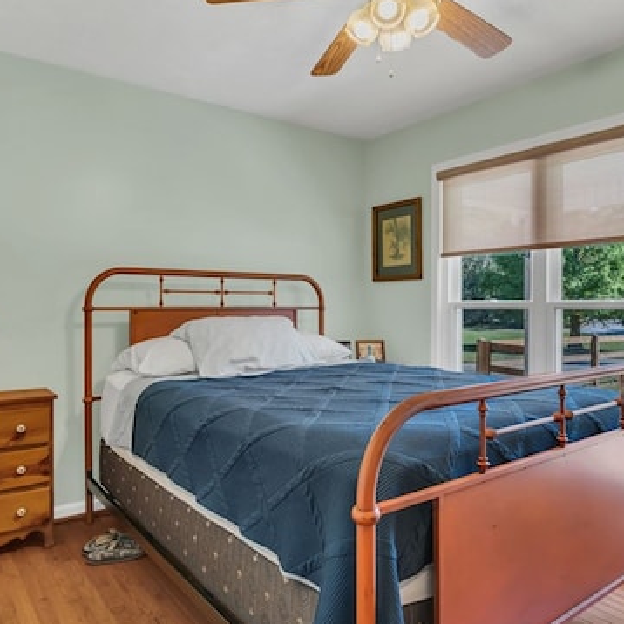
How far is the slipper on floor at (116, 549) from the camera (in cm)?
262.1
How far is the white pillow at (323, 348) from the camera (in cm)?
339.9
